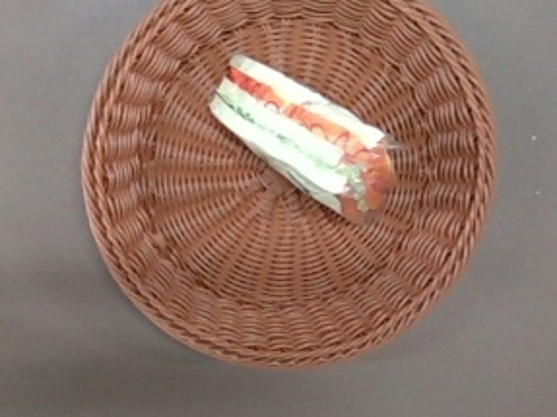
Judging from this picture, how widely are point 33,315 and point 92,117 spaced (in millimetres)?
181

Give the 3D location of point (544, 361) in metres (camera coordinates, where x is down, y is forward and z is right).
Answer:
(0.128, 0.643, 0.217)

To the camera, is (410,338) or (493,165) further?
(410,338)

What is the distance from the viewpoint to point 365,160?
0.477 meters

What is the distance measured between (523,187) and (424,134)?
3.68 inches

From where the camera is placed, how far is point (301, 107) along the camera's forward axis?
1.665 ft

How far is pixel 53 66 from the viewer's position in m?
0.574

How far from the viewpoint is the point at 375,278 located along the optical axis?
60.2 centimetres

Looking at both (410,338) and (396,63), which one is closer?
(396,63)

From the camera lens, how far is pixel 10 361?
0.603m

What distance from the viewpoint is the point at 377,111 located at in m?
0.591

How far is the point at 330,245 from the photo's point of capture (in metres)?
0.600

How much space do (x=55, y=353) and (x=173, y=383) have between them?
0.337 feet

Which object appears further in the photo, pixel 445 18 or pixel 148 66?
pixel 445 18

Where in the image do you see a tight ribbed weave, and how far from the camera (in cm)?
[193,231], 59.0 cm

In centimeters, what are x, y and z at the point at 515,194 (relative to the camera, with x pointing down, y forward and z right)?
(-0.9, 62.1, 18.2)

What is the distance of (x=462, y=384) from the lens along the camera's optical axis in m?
0.640

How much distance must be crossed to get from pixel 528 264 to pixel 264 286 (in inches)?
8.34
